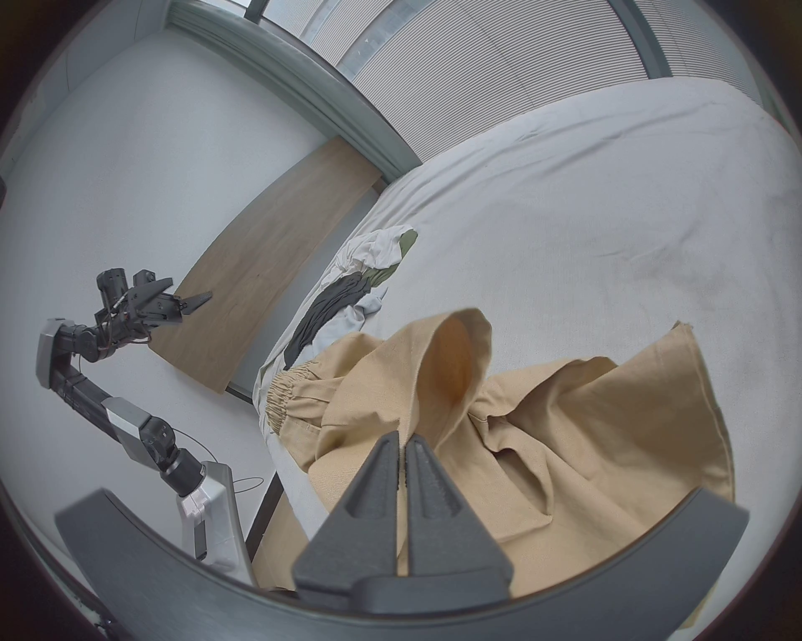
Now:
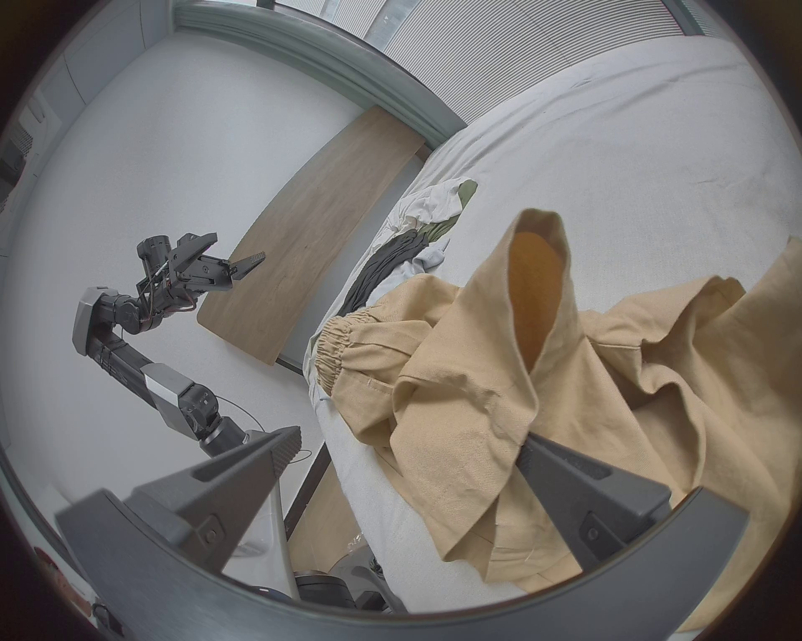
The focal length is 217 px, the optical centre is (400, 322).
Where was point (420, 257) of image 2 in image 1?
[361, 304]
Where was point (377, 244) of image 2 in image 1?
[326, 282]
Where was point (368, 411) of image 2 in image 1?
[308, 449]
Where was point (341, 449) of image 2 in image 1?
[290, 477]
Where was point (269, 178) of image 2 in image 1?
[227, 202]
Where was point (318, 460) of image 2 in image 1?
[271, 489]
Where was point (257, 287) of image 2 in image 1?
[209, 314]
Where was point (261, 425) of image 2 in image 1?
[214, 456]
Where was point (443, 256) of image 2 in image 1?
[381, 304]
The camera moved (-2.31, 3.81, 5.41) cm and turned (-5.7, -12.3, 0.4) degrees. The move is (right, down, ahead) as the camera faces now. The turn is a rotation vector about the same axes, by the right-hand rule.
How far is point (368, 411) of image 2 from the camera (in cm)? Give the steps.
In image 1: (308, 449)
Lens distortion: too large to triangulate
Depth by eye: about 16.2 cm
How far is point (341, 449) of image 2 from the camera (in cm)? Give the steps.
In image 1: (290, 477)
Lens distortion: too large to triangulate
Depth by eye: about 32.0 cm
